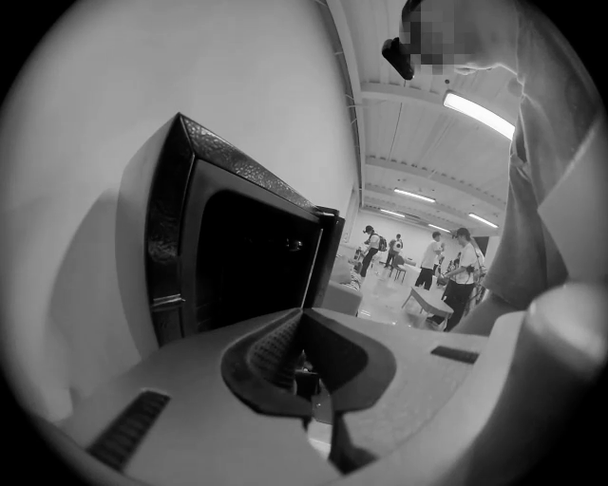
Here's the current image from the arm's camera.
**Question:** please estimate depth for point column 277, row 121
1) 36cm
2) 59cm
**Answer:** 2

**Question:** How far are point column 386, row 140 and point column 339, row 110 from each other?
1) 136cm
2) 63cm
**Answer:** 1

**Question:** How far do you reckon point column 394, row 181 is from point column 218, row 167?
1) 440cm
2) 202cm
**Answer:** 1

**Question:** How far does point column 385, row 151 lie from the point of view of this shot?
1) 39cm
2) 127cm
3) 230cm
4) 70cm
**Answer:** 3

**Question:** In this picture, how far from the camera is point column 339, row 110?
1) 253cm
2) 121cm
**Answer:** 2

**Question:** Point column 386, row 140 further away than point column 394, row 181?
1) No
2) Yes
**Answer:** 1

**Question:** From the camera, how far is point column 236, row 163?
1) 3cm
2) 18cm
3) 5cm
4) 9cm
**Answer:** 4

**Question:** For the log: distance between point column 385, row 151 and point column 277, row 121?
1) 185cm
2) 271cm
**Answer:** 2

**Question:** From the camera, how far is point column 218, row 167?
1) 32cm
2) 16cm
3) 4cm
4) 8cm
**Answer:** 4

